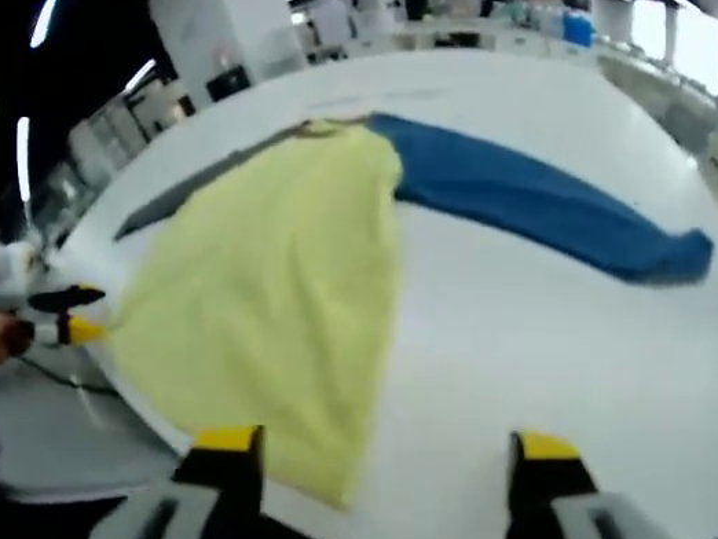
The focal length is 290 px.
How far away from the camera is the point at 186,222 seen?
34.3 cm

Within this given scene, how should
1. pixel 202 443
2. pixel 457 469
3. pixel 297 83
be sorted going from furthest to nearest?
pixel 297 83, pixel 457 469, pixel 202 443

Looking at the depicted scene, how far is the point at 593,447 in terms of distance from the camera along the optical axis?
0.295ft

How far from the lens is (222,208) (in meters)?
0.33

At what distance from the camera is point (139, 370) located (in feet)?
0.68

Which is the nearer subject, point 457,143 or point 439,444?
point 439,444

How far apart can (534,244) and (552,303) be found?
51mm

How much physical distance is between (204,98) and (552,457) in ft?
11.77

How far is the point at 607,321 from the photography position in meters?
0.13

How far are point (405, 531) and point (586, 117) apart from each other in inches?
20.68

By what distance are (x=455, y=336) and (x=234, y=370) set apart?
14.7cm

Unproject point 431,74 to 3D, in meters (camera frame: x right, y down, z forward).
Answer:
(0.146, -0.431, 0.515)

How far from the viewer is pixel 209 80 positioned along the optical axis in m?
2.10

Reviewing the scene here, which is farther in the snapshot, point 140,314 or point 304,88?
point 304,88

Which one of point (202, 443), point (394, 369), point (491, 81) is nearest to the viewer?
point (202, 443)

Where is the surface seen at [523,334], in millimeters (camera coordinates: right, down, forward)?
(94, 36, 144)

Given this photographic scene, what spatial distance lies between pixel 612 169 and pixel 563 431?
281 millimetres

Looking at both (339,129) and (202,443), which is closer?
(202,443)

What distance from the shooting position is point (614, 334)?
0.12 metres

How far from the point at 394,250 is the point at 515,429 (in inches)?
5.58

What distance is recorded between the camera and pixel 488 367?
0.14m

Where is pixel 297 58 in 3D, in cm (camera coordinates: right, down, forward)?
(-67.6, -222.0, 238.9)

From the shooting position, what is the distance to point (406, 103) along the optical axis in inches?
16.01
